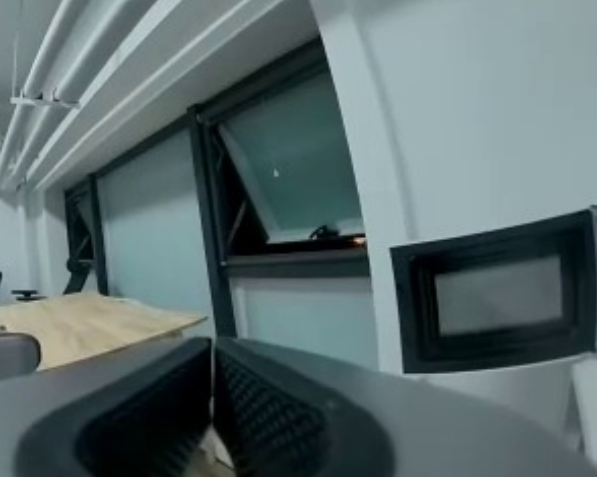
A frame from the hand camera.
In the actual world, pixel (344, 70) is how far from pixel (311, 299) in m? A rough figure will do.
0.84 m
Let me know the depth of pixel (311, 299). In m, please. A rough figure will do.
1.25 m
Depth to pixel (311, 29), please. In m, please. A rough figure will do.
0.96 m
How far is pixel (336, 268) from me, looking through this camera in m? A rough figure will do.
1.13 m
